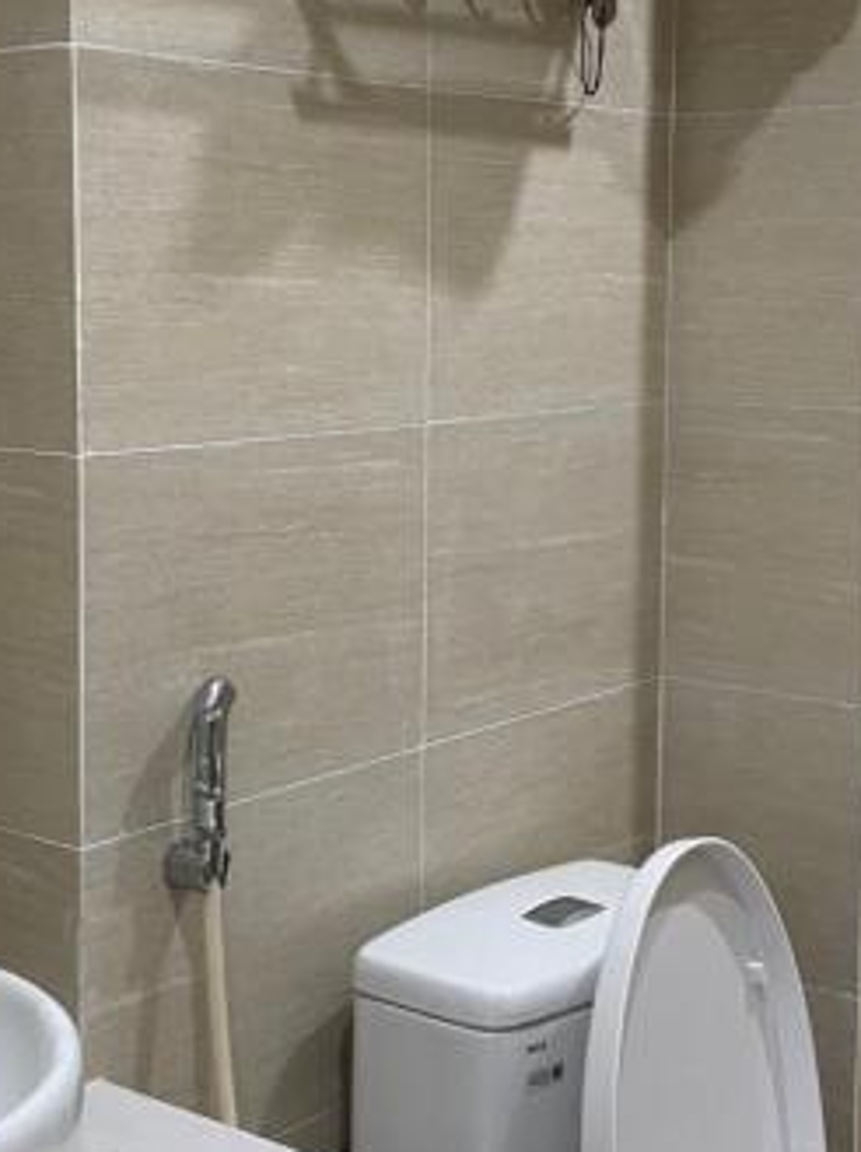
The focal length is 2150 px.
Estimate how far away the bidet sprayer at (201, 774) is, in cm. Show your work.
Edge pixels: (206, 679), (200, 897)
Physical size: about 17.9 cm
Size in pixels = sqrt((206 - 200)^2 + (897 - 679)^2) = 218 px
Depth = focal length * physical size / size in pixels = 2150 * 17.9 / 218 = 176.5 cm
